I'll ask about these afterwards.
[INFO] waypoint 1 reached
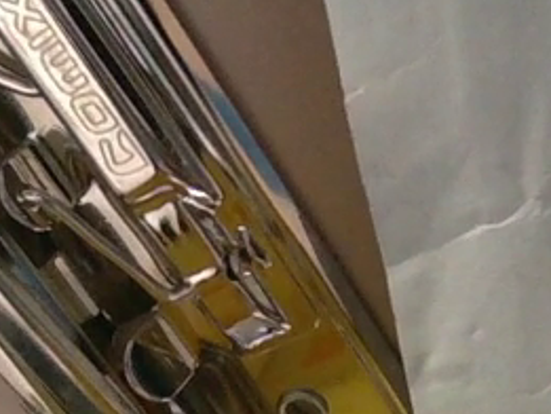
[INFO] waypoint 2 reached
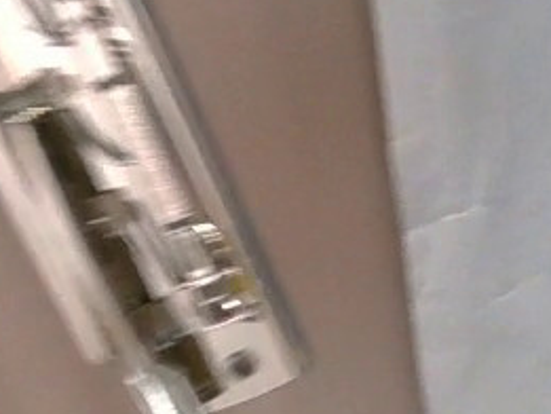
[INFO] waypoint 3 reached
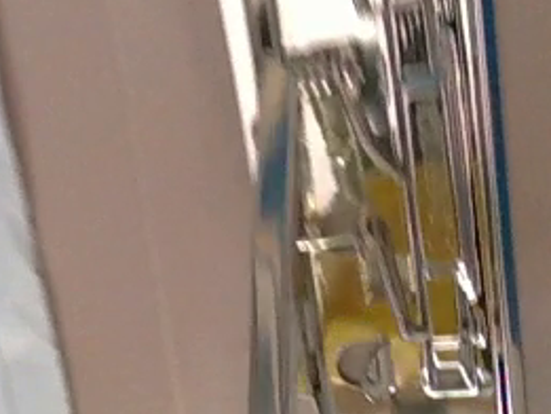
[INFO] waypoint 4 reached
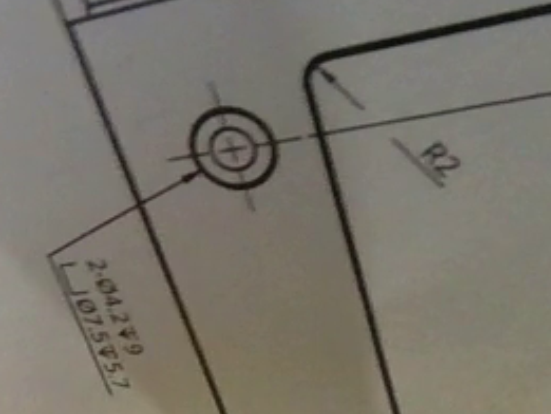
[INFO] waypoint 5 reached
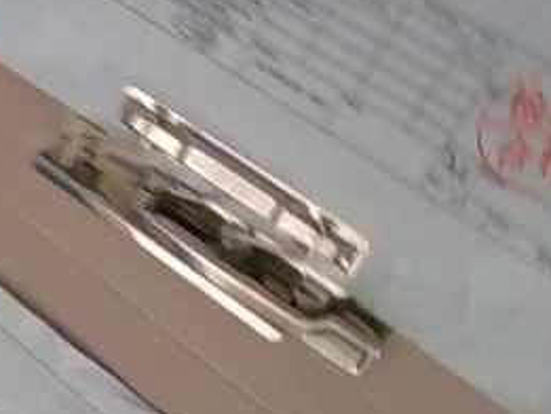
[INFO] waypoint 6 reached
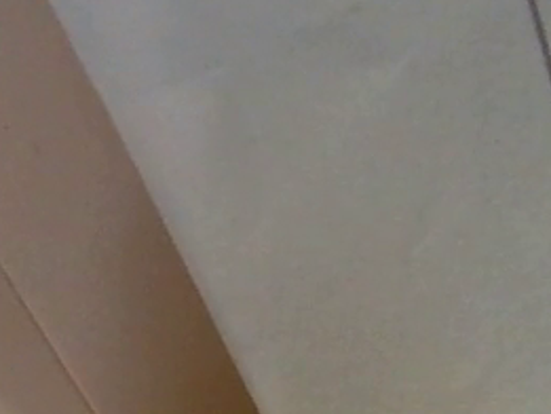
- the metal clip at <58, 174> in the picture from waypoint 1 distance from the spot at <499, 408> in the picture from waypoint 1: 5 centimeters
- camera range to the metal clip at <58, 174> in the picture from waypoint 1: 8 centimeters
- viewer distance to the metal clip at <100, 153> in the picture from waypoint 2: 15 centimeters
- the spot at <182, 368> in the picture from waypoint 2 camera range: 16 centimeters
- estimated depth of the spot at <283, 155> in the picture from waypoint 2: 15 centimeters
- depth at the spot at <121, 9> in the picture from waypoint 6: 6 centimeters
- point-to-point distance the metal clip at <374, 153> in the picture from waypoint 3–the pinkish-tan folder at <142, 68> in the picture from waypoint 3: 4 centimeters
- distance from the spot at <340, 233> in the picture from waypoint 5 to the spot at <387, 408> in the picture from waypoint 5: 4 centimeters
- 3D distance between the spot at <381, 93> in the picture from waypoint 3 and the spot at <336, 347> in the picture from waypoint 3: 4 centimeters
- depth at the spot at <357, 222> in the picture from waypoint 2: 15 centimeters
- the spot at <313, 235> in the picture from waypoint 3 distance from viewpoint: 13 centimeters
